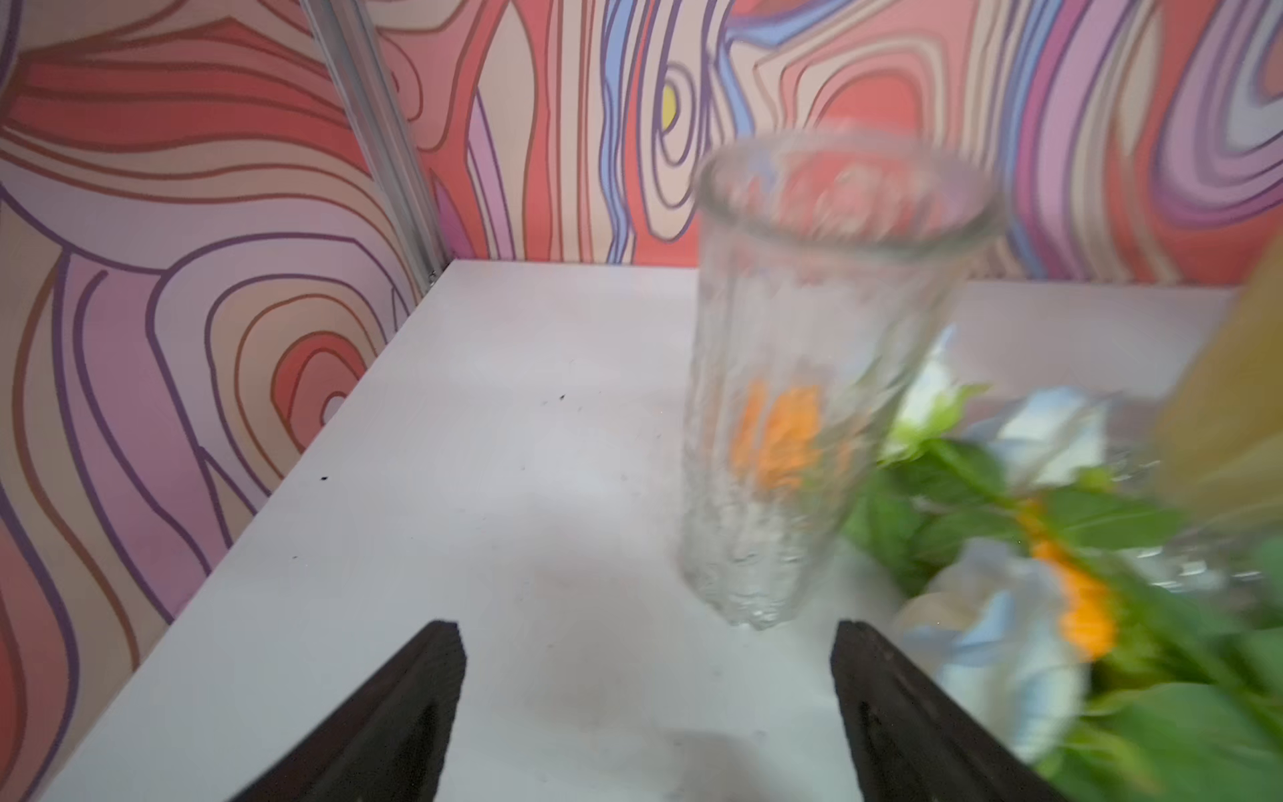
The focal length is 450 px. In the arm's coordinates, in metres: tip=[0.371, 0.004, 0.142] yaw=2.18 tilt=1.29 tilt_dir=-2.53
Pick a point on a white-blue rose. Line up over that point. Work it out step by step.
White-blue rose: pixel (977, 630)
Going straight down, the gripper lands at: (656, 778)
Offset right in the image: about 0.116 m
Offset up in the image: about 0.026 m
Image right, in the arm's axes = (cos(yaw), sin(yaw)) = (cos(2.18), sin(2.18)) = (-0.572, 0.820)
Image up, in the arm's axes = (-sin(yaw), cos(yaw)) = (-0.820, -0.572)
Move = offset right * image right + offset up * image up = 0.116 * (-0.572, 0.820) + 0.026 * (-0.820, -0.572) = (-0.088, 0.080) m
Goal = tip + move = (0.371, 0.004) + (-0.088, 0.080) = (0.283, 0.084) m
Length of the move = sqrt((-0.088)^2 + 0.080^2) = 0.119 m
Already lined up (within 0.02 m)? 0.119 >= 0.02, so no
